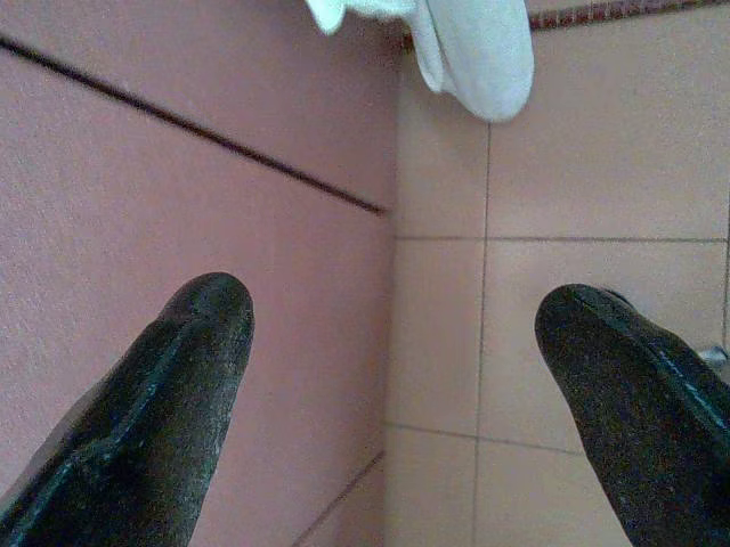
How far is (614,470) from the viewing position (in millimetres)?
76

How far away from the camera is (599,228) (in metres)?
0.648

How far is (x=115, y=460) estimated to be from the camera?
0.183 feet

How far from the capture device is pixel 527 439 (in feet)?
2.277

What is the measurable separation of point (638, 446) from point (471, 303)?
666 mm

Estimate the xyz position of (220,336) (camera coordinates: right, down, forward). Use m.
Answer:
(-0.026, 0.012, 0.083)

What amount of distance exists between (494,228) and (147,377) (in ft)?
2.261

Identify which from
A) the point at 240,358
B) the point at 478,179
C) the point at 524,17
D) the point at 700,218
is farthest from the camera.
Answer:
the point at 478,179

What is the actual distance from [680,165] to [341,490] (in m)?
0.617

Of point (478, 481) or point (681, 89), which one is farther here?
point (478, 481)

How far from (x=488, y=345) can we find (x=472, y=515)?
275 mm

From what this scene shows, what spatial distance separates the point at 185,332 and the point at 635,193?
690mm

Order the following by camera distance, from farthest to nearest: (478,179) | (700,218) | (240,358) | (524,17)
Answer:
(478,179) > (700,218) > (524,17) > (240,358)

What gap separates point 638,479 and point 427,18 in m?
0.539

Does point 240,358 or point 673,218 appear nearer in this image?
point 240,358

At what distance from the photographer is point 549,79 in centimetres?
65.3

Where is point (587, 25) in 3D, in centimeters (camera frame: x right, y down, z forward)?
(30.3, -33.9, 63.1)

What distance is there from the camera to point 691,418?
6.1cm

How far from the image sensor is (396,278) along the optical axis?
2.527 feet

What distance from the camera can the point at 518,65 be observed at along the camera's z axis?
1.938ft

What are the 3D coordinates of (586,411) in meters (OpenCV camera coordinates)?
(0.041, 0.026, 0.085)

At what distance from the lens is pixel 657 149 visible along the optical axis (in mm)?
614

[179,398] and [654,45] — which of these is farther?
[654,45]
